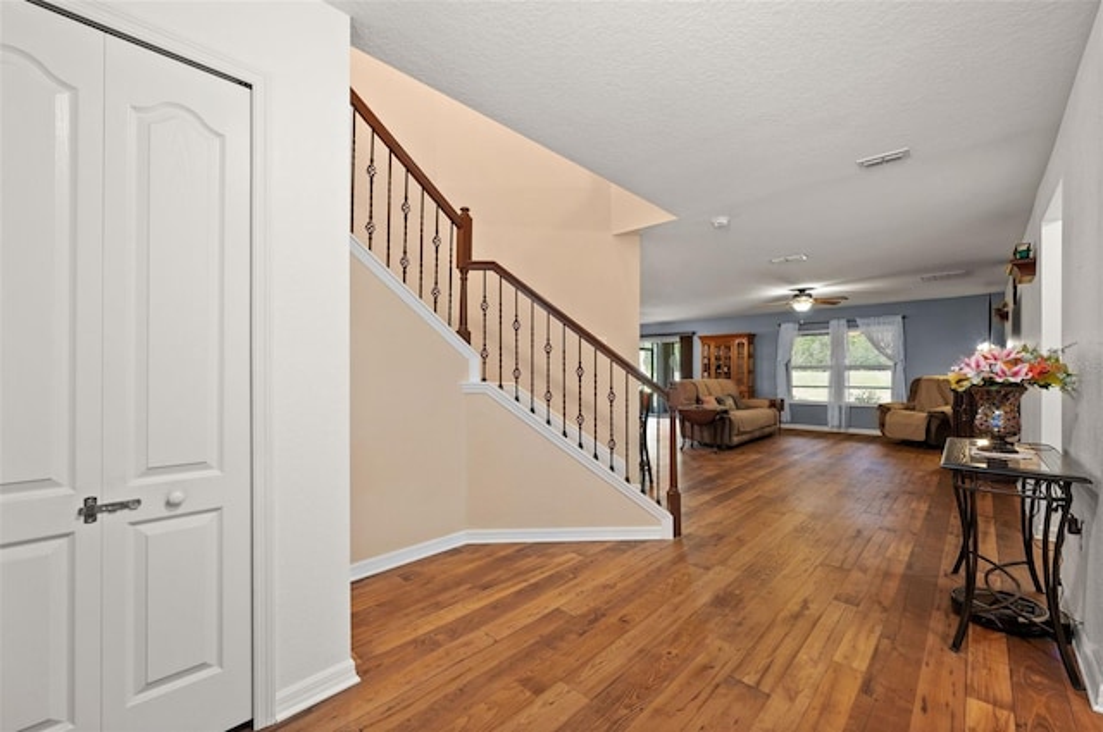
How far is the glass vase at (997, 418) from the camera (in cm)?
226.4
